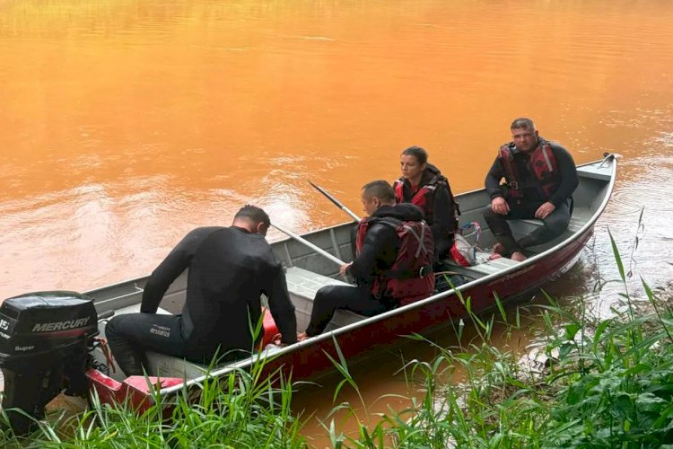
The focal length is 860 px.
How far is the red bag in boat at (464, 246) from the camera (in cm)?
671.1
